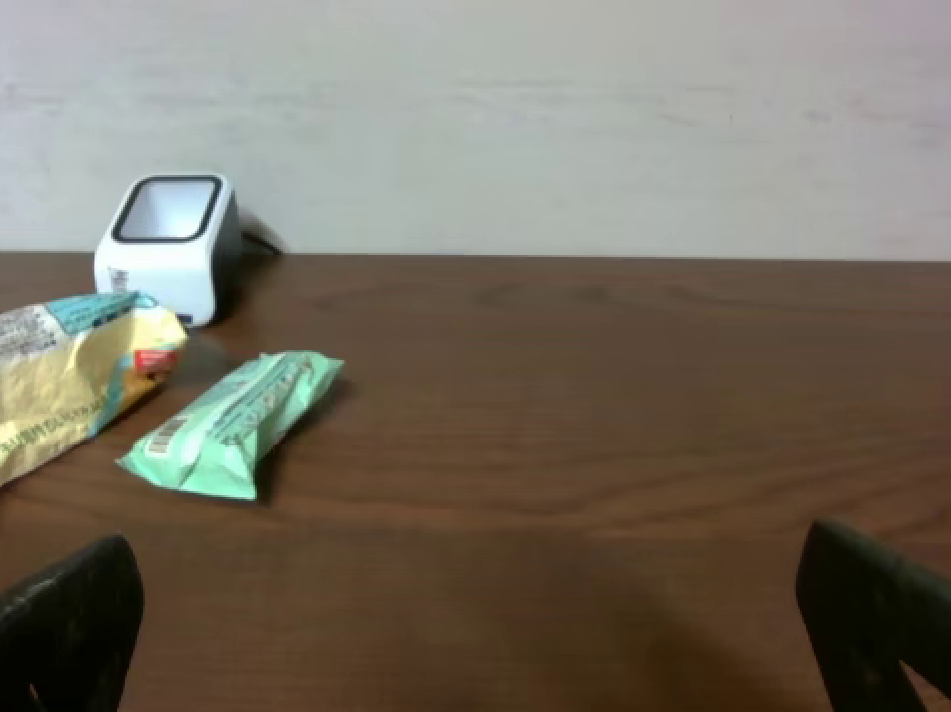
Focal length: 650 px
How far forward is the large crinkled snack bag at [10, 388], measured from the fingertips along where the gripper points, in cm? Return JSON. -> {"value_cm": 23.2}
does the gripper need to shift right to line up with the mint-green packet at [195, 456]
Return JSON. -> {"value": false}
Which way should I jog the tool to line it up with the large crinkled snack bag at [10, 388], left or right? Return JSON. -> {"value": "left"}
